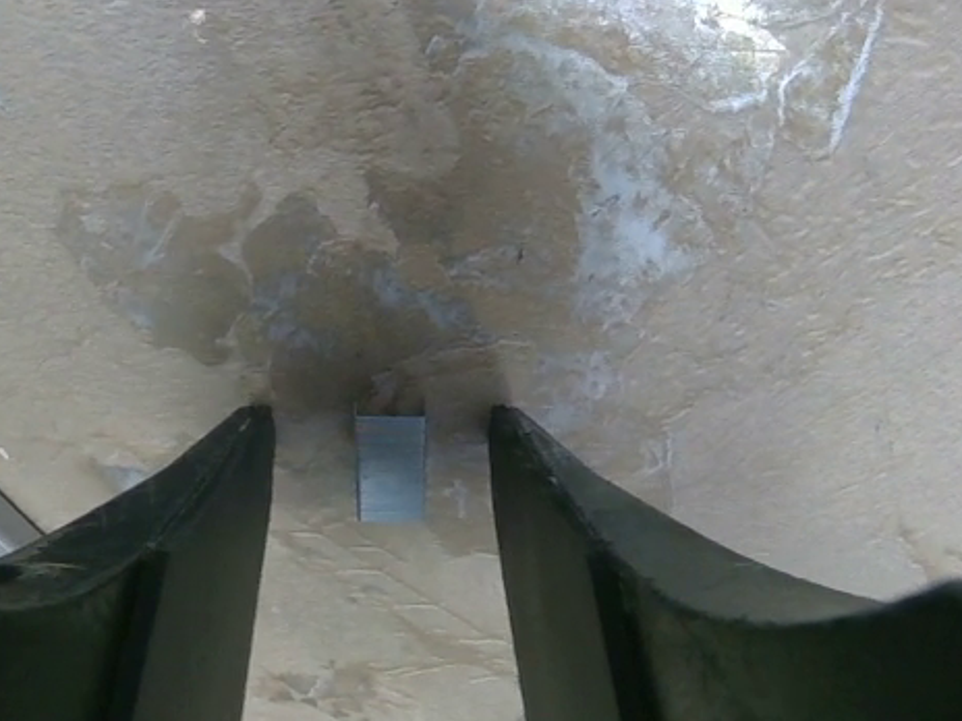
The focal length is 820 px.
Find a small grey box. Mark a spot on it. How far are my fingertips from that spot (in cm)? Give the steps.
Where the fingertips would meet: pixel (379, 425), depth: about 14.9 cm
Small grey box: pixel (392, 440), depth: about 15.1 cm
Forward = object depth - fingertip depth = 15.1 - 14.9 = 0.2 cm
Right of the fingertips: about 0.2 cm
Down from the fingertips: about 0.3 cm
Total distance = sqrt(forward^2 + right^2 + down^2) = sqrt(0.2^2 + 0.2^2 + 0.3^2) = 0.4 cm
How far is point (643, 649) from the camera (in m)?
0.063
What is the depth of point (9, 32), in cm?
11.4
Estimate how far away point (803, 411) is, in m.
0.148
